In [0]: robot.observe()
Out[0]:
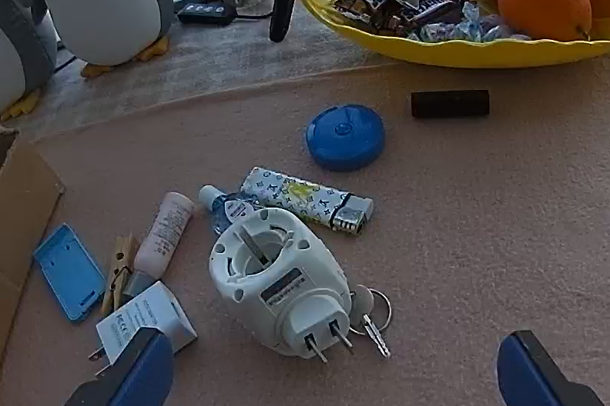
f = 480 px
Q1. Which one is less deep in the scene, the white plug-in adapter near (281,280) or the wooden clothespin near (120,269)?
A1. the white plug-in adapter

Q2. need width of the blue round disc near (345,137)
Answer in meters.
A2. 0.050 m

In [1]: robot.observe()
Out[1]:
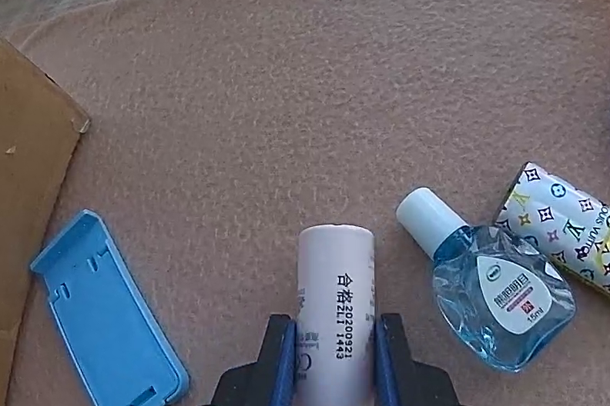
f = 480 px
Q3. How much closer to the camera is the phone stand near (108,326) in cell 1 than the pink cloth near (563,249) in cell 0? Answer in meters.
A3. 0.087 m

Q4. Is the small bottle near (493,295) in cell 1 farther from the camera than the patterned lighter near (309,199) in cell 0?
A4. no

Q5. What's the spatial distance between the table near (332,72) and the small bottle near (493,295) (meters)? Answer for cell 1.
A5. 0.097 m

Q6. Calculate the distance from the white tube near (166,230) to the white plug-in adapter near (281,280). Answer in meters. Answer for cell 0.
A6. 0.108 m

